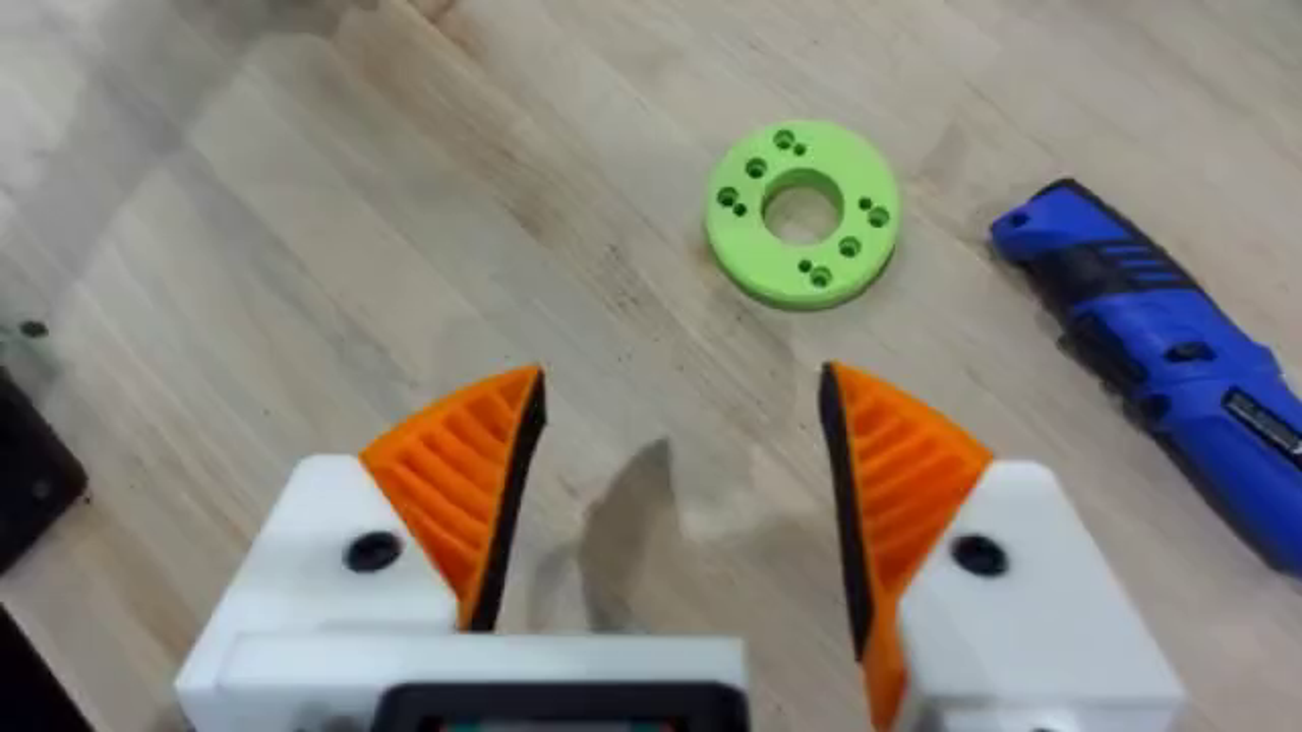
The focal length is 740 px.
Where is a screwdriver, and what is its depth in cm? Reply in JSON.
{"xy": [1160, 367], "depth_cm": 29.8}
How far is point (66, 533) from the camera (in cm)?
37.2
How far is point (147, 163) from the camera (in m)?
0.405
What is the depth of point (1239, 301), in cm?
33.4
